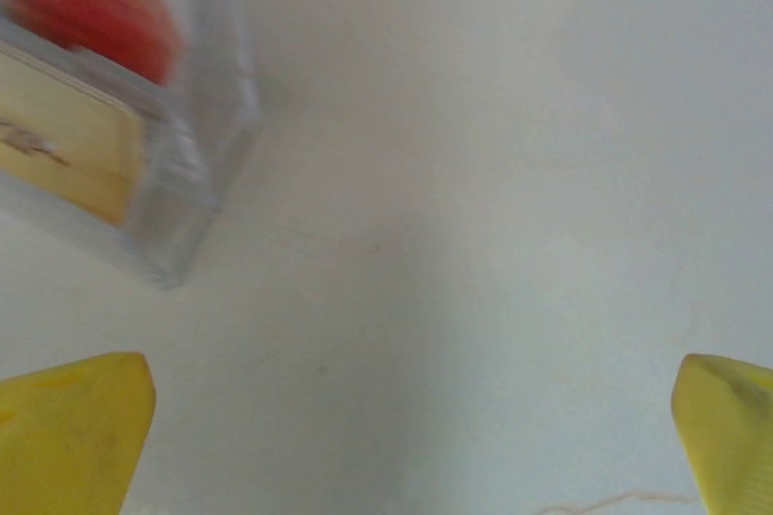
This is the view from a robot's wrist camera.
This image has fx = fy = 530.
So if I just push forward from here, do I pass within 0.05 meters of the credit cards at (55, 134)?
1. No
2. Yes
1. No
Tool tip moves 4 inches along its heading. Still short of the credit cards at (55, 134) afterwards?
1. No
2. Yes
1. No
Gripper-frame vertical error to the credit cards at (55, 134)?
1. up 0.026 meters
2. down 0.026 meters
1. up 0.026 meters
